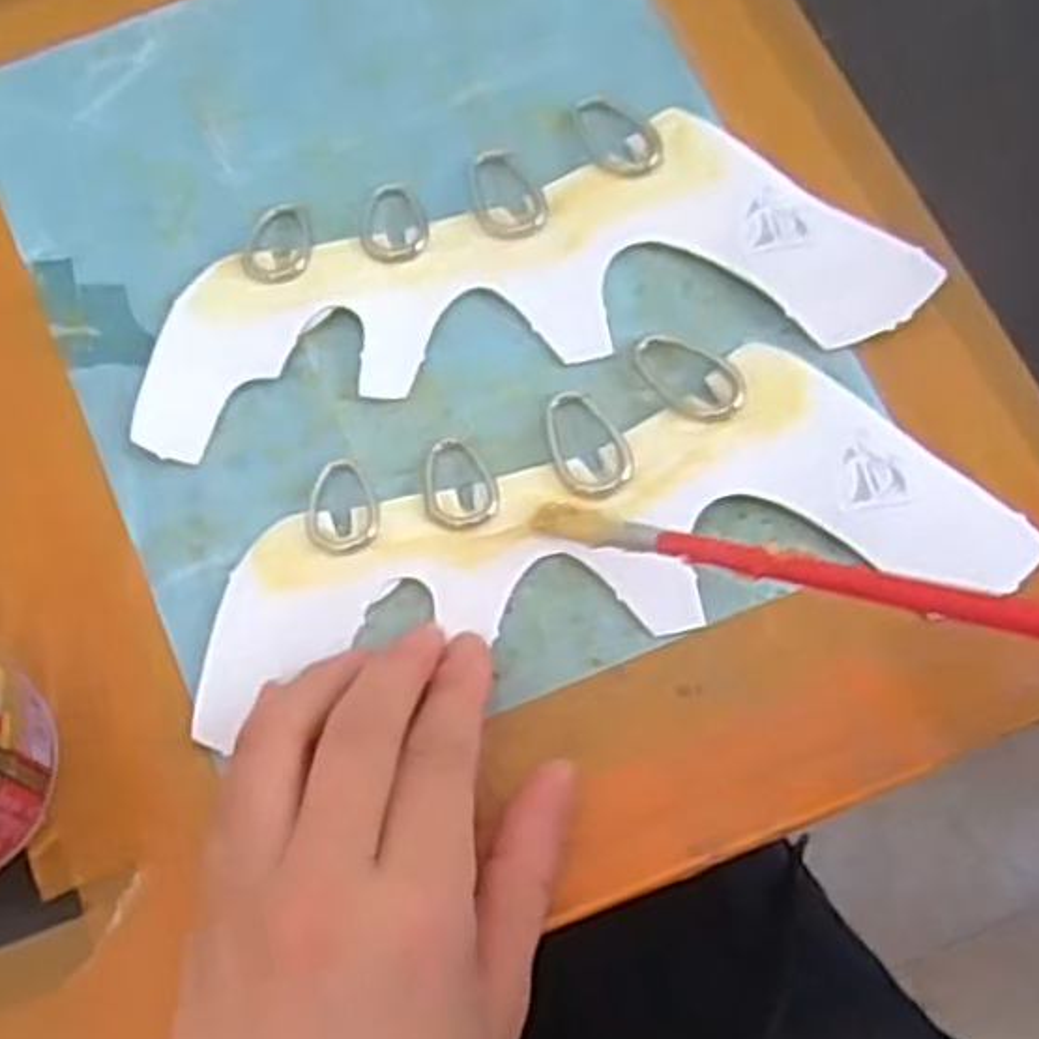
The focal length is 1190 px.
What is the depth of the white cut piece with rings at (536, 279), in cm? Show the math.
Edge pixels: (132, 406), (939, 263)
Actual span ~ 23.3 cm
Span in pixels = sqrt((939 - 132)**2 + (406 - 263)**2) = 820 px
Distance from the camera = focal length * actual span / span in pixels = 1190 * 23.3 / 820 = 33.8 cm
